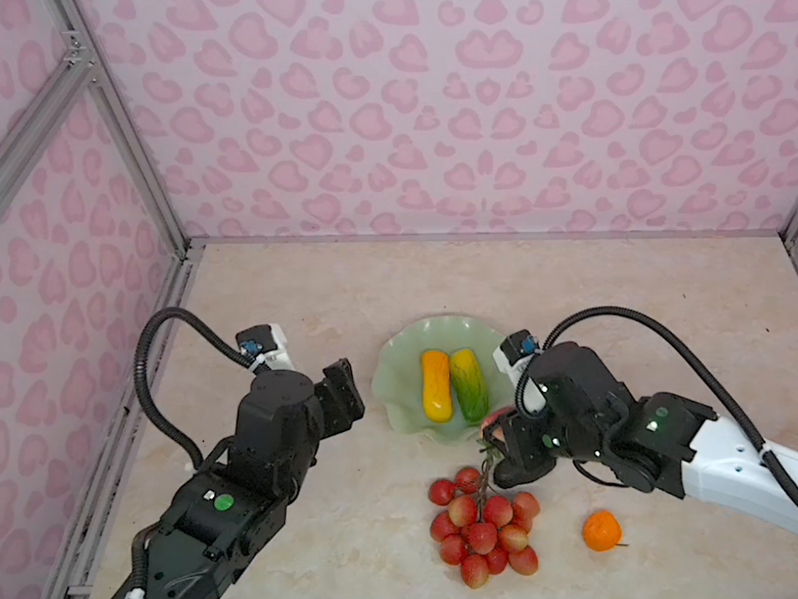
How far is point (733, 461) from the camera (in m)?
0.522
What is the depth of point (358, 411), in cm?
71.6
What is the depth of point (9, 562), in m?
0.813
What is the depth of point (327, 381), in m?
0.684
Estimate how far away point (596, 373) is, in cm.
60.5
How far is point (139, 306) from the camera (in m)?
1.151
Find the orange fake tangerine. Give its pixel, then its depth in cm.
(601, 531), 83.8 cm
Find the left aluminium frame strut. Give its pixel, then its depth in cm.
(73, 69), 90.9 cm
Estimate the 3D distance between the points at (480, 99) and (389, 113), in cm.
15.3
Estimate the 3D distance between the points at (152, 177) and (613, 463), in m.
0.948
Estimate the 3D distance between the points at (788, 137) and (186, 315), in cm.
101.7
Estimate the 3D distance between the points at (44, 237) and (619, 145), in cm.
90.5
